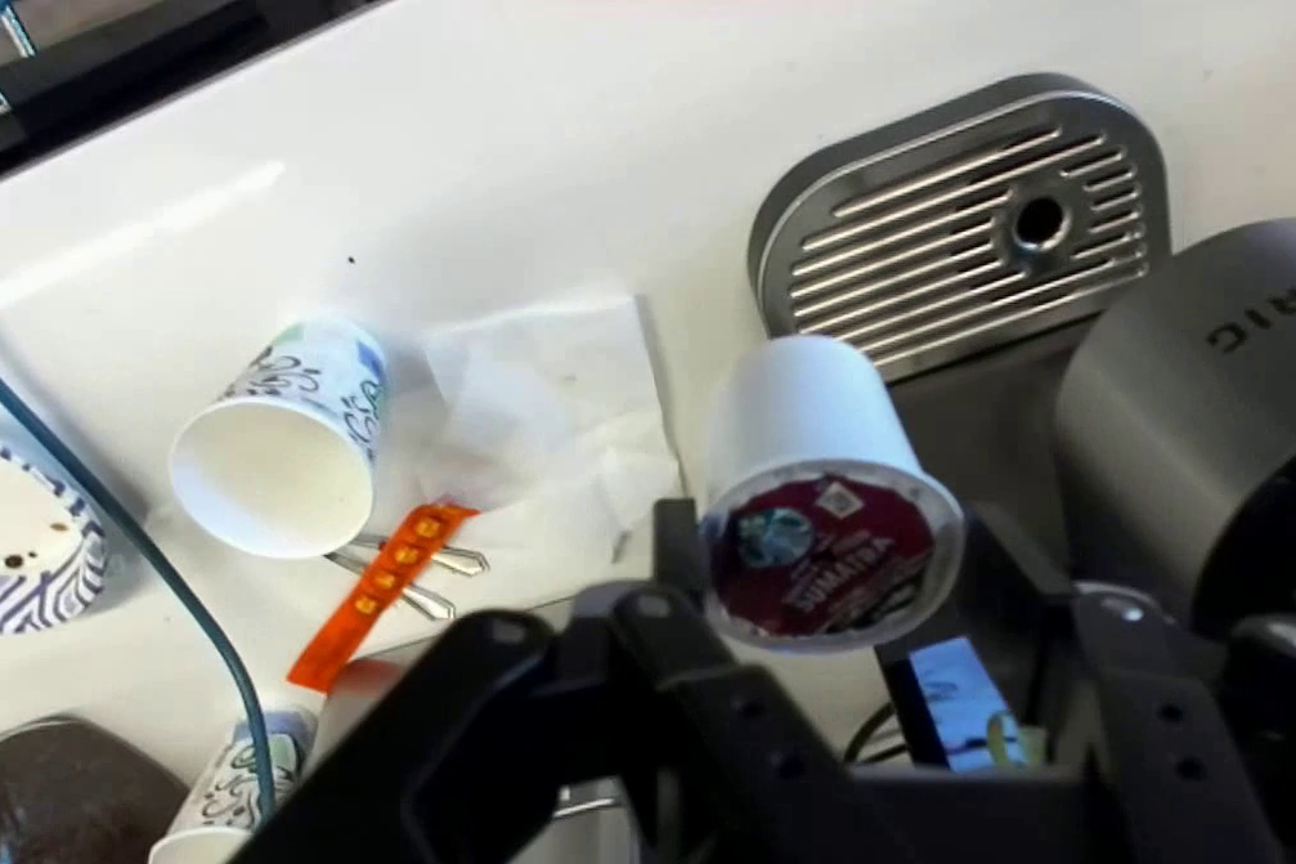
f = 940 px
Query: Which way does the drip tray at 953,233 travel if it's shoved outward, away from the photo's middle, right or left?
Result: right
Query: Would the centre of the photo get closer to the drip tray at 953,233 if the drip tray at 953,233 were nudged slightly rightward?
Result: no
